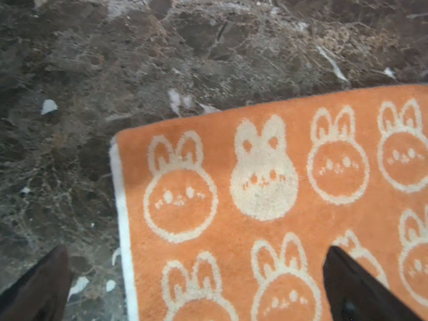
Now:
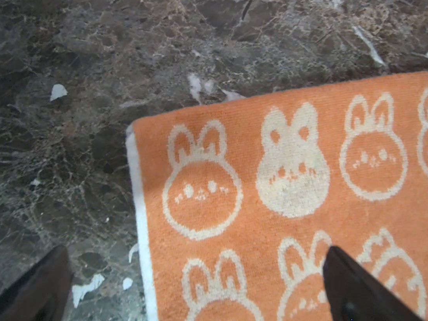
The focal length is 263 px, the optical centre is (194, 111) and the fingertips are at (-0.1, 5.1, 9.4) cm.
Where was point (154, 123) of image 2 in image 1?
[136, 134]
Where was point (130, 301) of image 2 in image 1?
[113, 303]
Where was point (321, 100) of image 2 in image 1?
[288, 113]
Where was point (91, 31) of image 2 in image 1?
[80, 51]
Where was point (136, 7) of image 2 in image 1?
[122, 30]
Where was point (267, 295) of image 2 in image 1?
[241, 294]
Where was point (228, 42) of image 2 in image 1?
[205, 61]
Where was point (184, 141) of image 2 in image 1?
[163, 150]
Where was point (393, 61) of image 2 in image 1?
[354, 77]
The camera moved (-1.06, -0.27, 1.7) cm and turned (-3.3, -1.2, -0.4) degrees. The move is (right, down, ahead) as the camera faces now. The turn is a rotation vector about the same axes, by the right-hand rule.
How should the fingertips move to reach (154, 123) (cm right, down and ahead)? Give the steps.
Same point in image 1: (136, 134)
Lens distortion: small, but non-square pixels can throw off triangulation
Depth ≈ 16.0 cm
Right of the camera = (x - centre x) * depth / focal length = (154 - 194) * 16.0 / 263 = -2.4 cm
Down from the camera = (y - centre y) * depth / focal length = (123 - 111) * 16.0 / 263 = 0.7 cm
Offset = (right, down, depth) - fingertips = (-2.4, 0.7, 16.0) - (-0.1, 5.1, 9.4) = (-2.3, -4.4, 6.6) cm
Would the fingertips close on that exact spot? no
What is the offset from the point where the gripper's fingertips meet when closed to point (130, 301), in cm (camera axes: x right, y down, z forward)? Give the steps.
Same point in image 1: (113, 303)
Lens distortion: small
Without the rotation = (113, 303) rotated by (3.3, 1.2, 0.4) degrees = (121, 279)
Parallax in y = 279 - 301 = -22 px
Pixels from centre = 279 - 111 = 168 px
Depth = (focal length * move down - pixels from centre * move ahead) / parallax = (263 * (-0.27) - 168 * 1.7) / (-22) = (-71.01 - 285.6) / (-22) = -356.61 / (-22) = 16.2 cm
Right of the camera ≈ -3.9 cm
Down from the camera ≈ 11.0 cm
Offset = (right, down, depth) - fingertips = (-3.9, 11.0, 16.2) - (-0.1, 5.1, 9.4) = (-3.8, 5.9, 6.8) cm
Would the fingertips close on that exact spot? no
